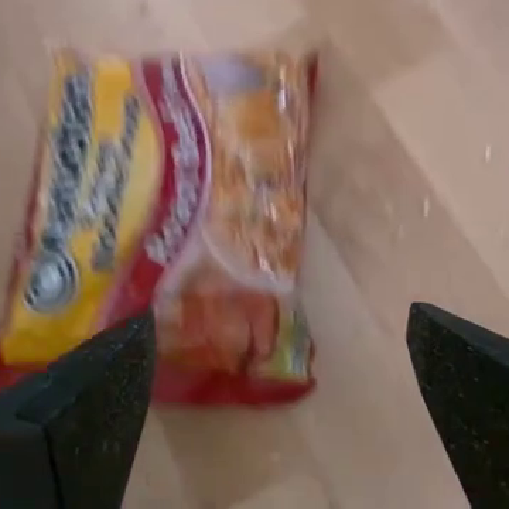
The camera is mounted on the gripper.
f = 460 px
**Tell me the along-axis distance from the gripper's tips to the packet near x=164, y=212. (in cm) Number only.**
5.2

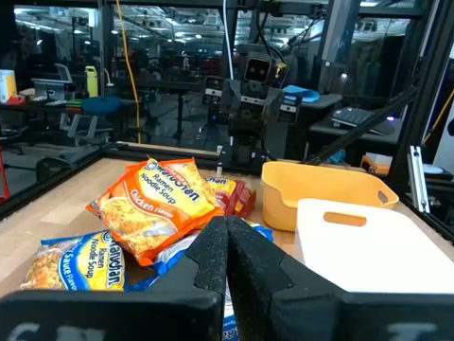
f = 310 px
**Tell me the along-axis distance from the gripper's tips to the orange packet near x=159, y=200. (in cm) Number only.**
23.8

